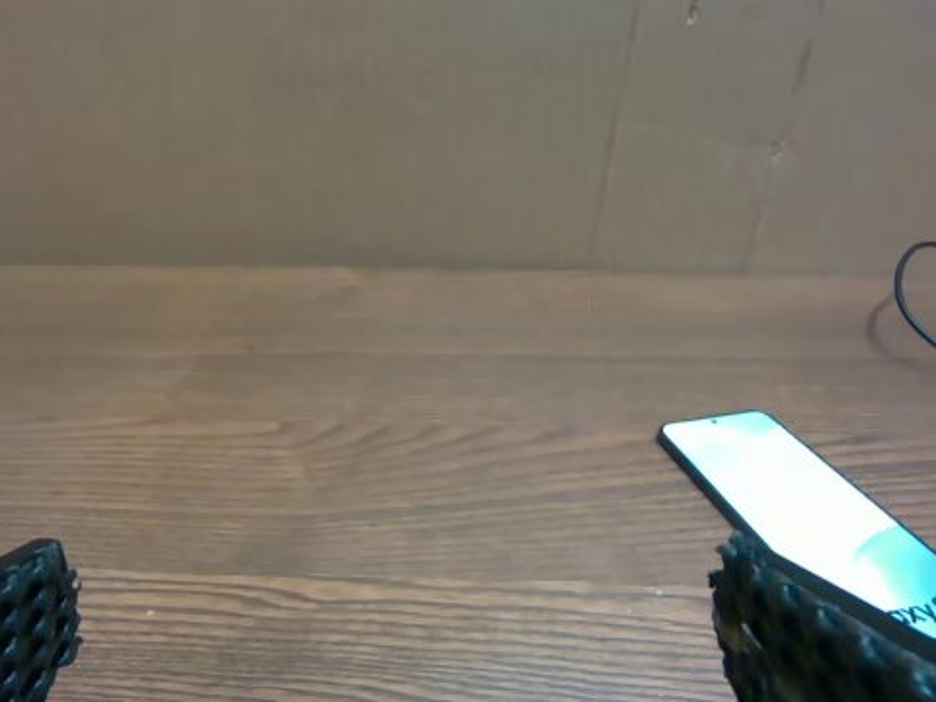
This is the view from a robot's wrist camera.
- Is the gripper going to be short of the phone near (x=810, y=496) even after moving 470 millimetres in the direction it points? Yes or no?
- No
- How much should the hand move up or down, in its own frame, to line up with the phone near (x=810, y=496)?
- Down: 140 millimetres
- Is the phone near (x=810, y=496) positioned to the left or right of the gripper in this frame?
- Right
